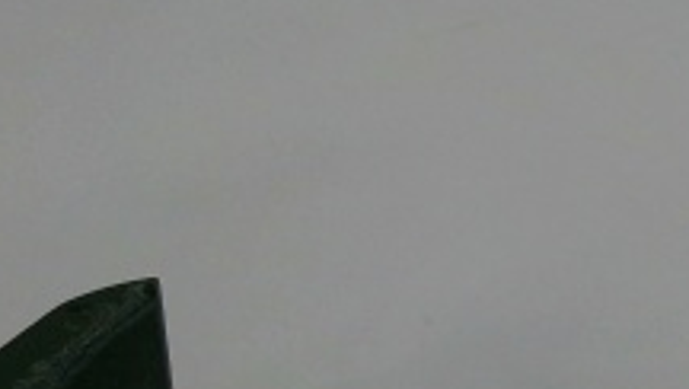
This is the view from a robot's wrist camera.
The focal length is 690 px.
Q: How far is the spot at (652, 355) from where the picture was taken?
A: 0.159 m
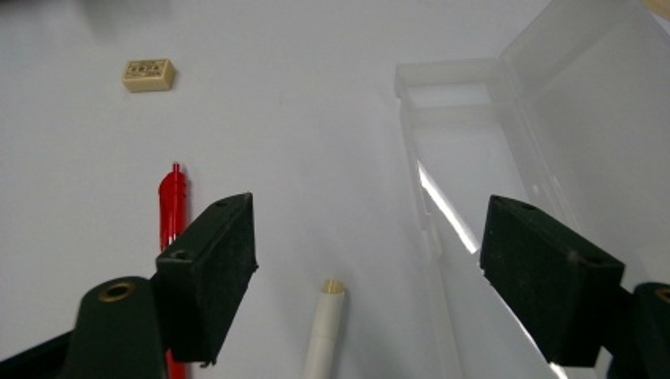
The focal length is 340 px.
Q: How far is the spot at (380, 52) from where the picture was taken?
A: 0.274 m
